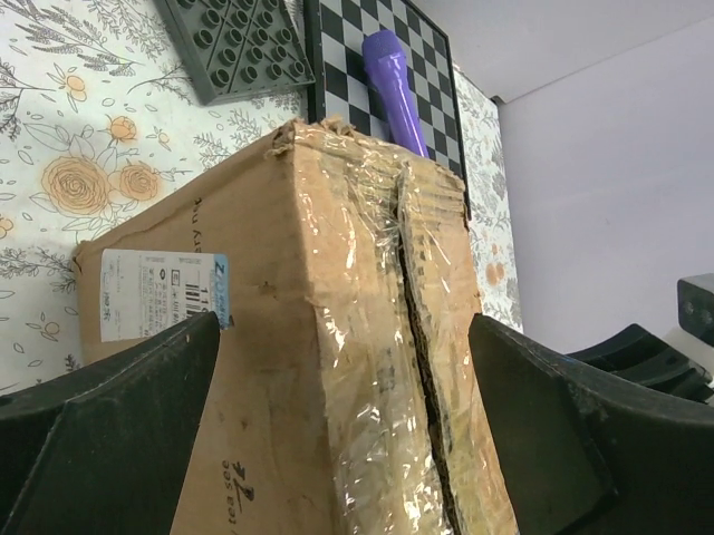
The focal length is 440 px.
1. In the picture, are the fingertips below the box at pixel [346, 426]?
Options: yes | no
no
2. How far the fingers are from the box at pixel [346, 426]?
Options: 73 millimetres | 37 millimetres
37 millimetres
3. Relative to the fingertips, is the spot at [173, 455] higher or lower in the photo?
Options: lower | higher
lower
